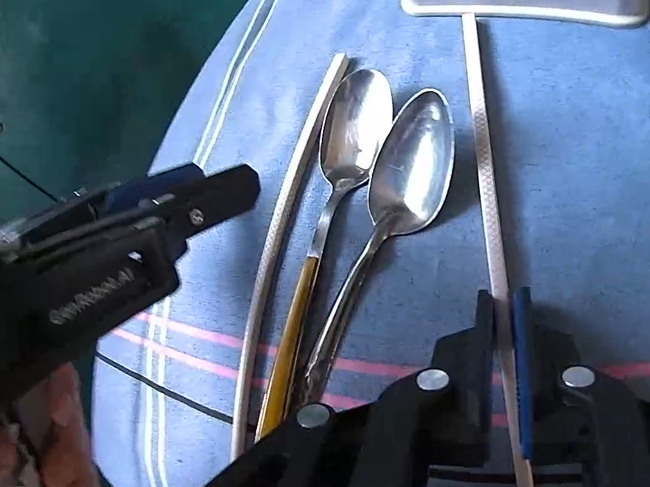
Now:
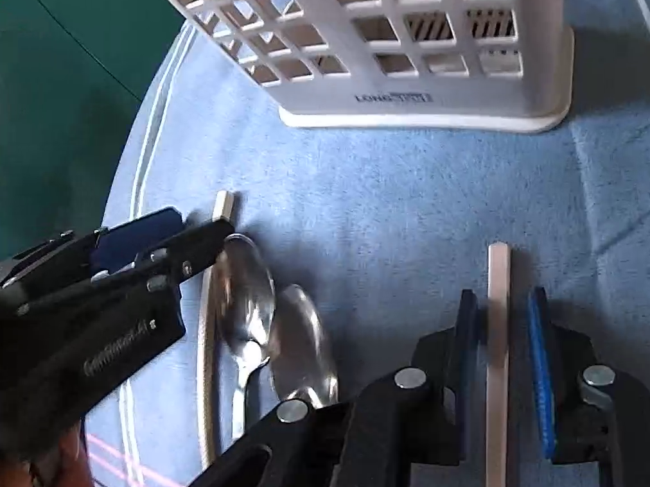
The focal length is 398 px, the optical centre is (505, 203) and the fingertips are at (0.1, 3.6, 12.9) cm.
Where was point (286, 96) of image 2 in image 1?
out of view
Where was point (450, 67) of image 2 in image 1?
out of view
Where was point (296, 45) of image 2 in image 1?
out of view
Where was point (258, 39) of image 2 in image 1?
out of view
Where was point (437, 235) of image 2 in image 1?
[546, 84]
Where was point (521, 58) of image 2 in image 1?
out of view
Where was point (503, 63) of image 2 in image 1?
out of view
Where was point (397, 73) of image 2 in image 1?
out of view
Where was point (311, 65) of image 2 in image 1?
out of view
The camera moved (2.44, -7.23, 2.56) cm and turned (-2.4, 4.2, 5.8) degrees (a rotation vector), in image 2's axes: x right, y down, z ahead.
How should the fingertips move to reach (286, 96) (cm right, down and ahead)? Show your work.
Match in image 1: out of view, so can't triangulate
Depth: about 14.9 cm
Right of the camera: about -9.5 cm
Down from the camera: about -4.6 cm
Offset = (right, down, depth) - fingertips = (-9.5, -4.6, 14.9) - (0.1, 3.6, 12.9) = (-9.6, -8.2, 2.0) cm
Between the fingers? no
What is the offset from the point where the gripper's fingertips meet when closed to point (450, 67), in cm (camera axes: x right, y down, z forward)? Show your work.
Match in image 1: out of view, so can't triangulate
Depth: about 12.3 cm
Right of the camera: about -1.8 cm
Down from the camera: about -4.4 cm
Offset = (right, down, depth) - fingertips = (-1.8, -4.4, 12.3) - (0.1, 3.6, 12.9) = (-1.9, -8.0, -0.6) cm
Between the fingers? no
